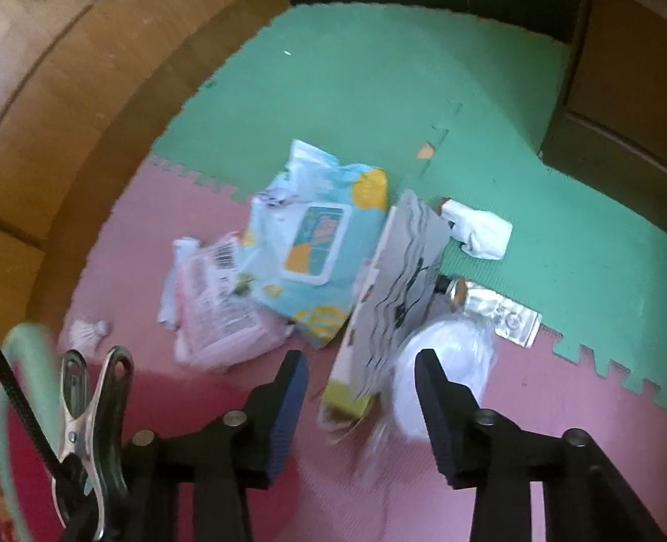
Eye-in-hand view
Input: Identify whichever of the spot at pixel [504, 155] and the spot at pixel [338, 425] lies farther from the camera.
Output: the spot at pixel [504, 155]
Input: I want to know how far the spot at pixel [210, 215] is from the camera.
Output: around 43.9 cm
Input: I need the depth offset of the spot at pixel [227, 401] relative to the spot at pixel [367, 455], please.
Output: around 6.7 cm
Input: Find the depth of the spot at pixel [501, 192].
Output: around 31.2 cm
